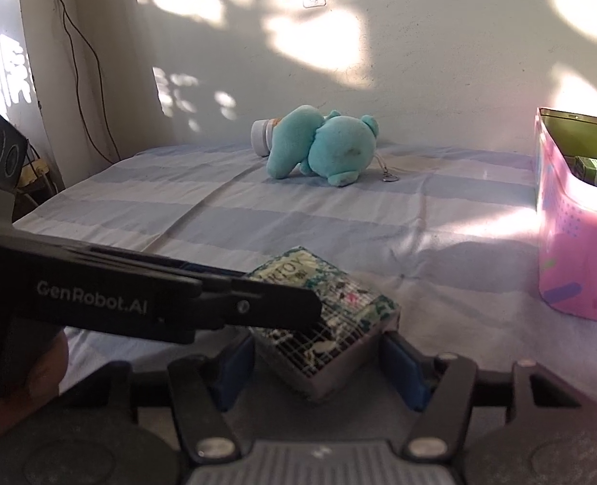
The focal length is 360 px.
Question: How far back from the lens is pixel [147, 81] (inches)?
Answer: 25 in.

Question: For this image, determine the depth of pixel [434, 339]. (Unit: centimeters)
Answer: 16 cm.

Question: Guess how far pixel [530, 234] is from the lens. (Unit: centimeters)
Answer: 23 cm.

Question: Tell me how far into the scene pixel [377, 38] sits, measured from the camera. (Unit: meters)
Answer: 0.42 m.

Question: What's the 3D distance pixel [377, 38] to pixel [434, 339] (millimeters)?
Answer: 413 mm.

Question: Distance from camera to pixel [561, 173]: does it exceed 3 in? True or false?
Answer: True.

